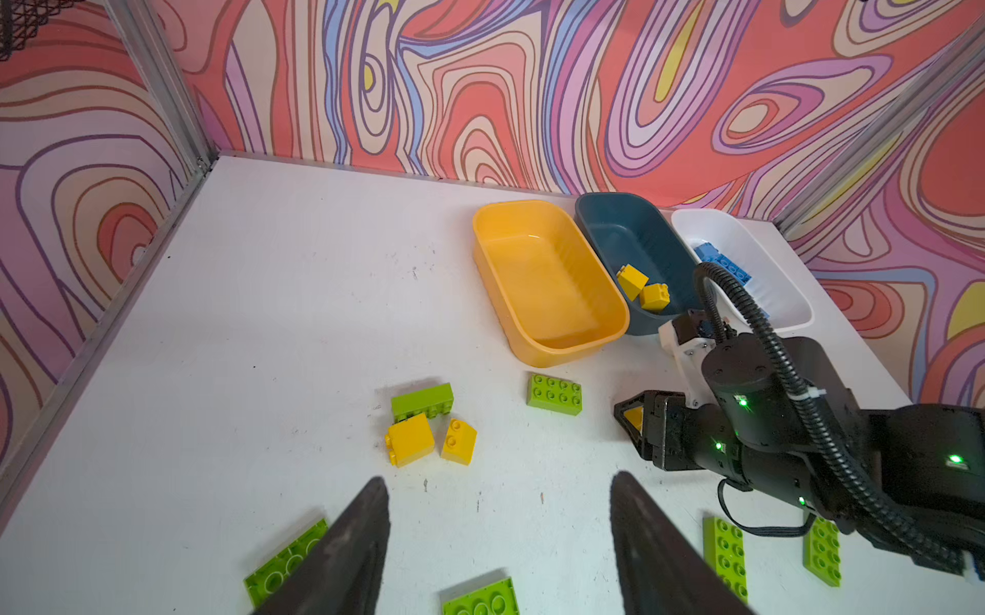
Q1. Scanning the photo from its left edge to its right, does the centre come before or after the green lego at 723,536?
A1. before

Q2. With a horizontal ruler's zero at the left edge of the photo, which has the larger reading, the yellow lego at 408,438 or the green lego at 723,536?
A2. the green lego

